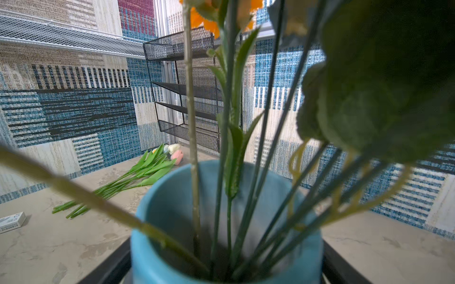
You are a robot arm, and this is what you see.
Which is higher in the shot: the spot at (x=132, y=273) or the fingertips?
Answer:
The fingertips are higher in the shot.
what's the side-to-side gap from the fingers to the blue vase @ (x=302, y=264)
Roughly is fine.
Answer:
Something like 1 inch to the right.
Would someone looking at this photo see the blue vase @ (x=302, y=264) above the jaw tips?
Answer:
No.
